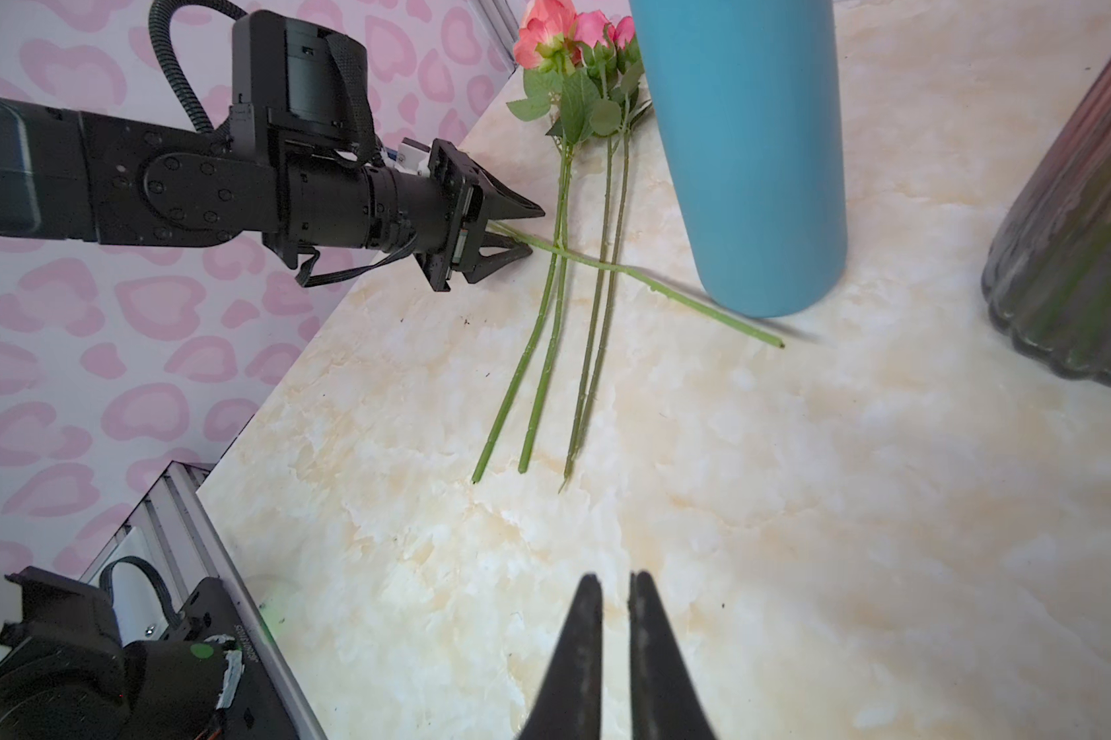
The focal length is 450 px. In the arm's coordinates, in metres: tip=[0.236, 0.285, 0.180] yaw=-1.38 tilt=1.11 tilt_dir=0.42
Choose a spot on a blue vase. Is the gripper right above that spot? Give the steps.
Blue vase: pixel (732, 12)
Spot straight below the gripper: (749, 636)
Offset right in the image ≈ 0.057 m (measured in the arm's xy plane; from this camera angle, the point appears left of the landing spot)
Offset up in the image ≈ 0.172 m
Image right, in the arm's axes = (cos(yaw), sin(yaw)) = (cos(-1.38), sin(-1.38)) = (0.190, -0.982)
Image up, in the arm's axes = (-sin(yaw), cos(yaw)) = (0.982, 0.190)
Move = offset right × image right + offset up × image up = 0.057 × (0.190, -0.982) + 0.172 × (0.982, 0.190) = (0.180, -0.023) m
New position = tip + move = (0.236, 0.285) + (0.180, -0.023) = (0.416, 0.262) m
Length of the move = √(0.180² + (-0.023)²) = 0.181 m
Lined up (within 0.02 m)? 0.181 ≥ 0.02, so no
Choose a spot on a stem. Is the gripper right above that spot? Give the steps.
Stem: pixel (635, 273)
Spot straight below the gripper: (749, 636)
Offset right in the image ≈ -0.050 m
Offset up in the image ≈ 0.243 m
Image right, in the arm's axes = (cos(yaw), sin(yaw)) = (cos(-1.38), sin(-1.38)) = (0.190, -0.982)
Image up, in the arm's axes = (-sin(yaw), cos(yaw)) = (0.982, 0.190)
Move = offset right × image right + offset up × image up = -0.050 × (0.190, -0.982) + 0.243 × (0.982, 0.190) = (0.229, 0.095) m
New position = tip + move = (0.236, 0.285) + (0.229, 0.095) = (0.465, 0.380) m
Length of the move = √(0.229² + 0.095²) = 0.248 m
Lined up (within 0.02 m)? 0.248 ≥ 0.02, so no
